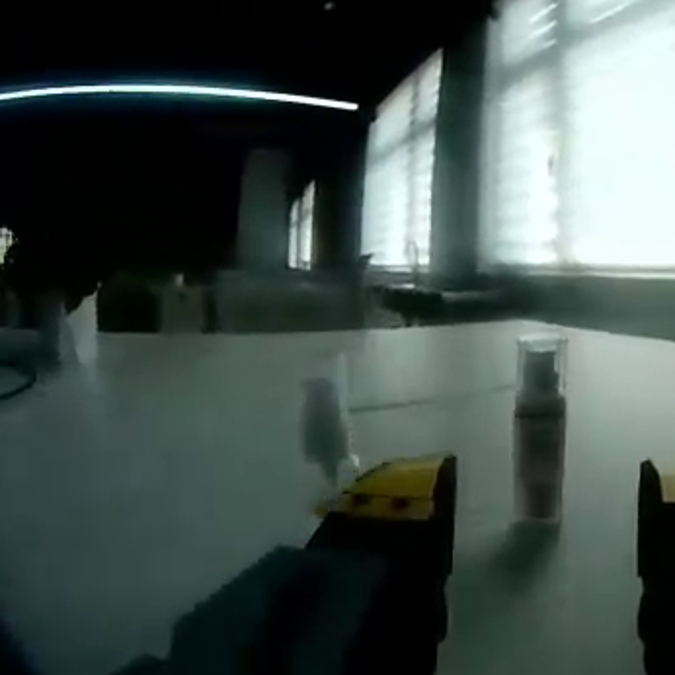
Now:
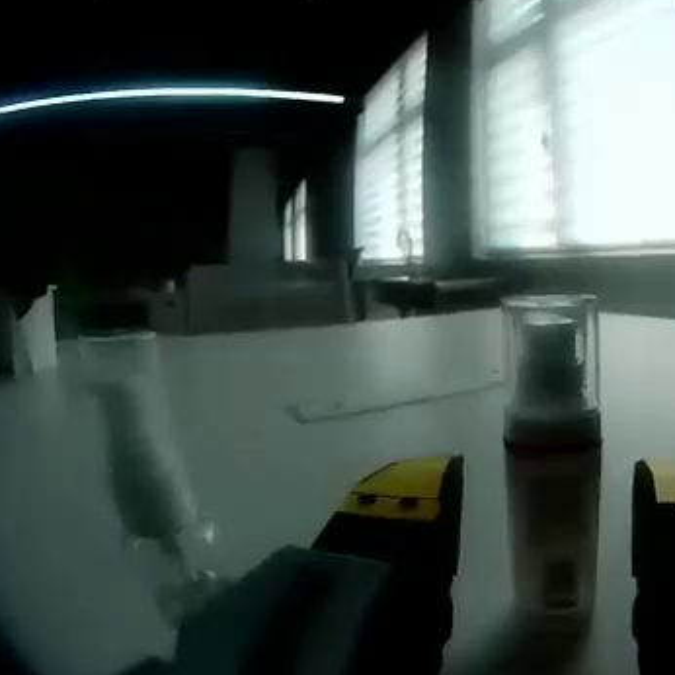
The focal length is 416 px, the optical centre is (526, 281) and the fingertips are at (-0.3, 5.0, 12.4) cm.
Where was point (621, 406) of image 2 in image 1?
[604, 412]
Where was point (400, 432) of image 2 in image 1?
[402, 431]
